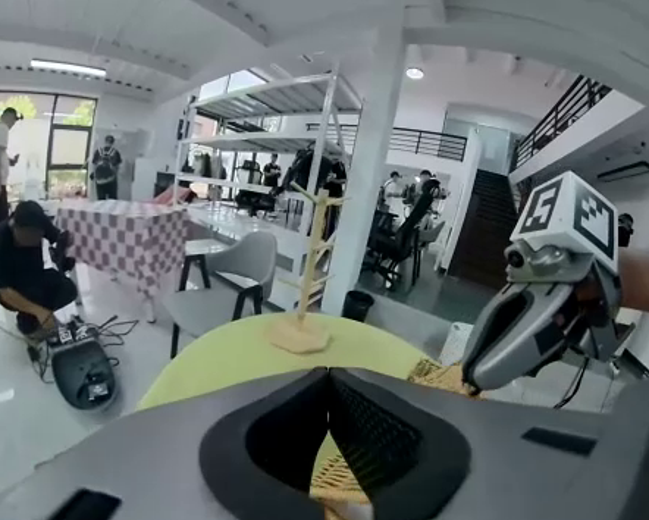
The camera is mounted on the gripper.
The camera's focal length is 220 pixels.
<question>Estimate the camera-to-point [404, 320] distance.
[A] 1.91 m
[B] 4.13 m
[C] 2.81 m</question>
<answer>A</answer>
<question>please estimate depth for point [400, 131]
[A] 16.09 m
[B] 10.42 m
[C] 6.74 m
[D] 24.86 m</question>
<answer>C</answer>
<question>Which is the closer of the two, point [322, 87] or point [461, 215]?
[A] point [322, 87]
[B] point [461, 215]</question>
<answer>A</answer>
